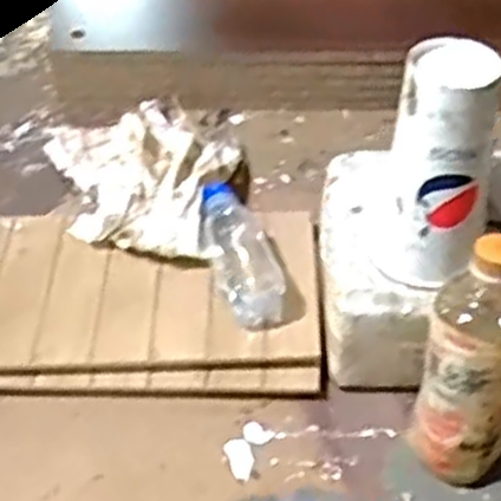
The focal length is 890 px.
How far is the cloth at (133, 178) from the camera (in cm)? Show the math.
Edge pixels: (45, 154), (246, 155)
Actual span ≈ 19.0 cm
Span in the image = √((246 − 45)² + (155 − 154)²) = 201 px
Depth = focal length × actual span ÷ span in the image = 890 × 19.0 ÷ 201 = 84.1 cm
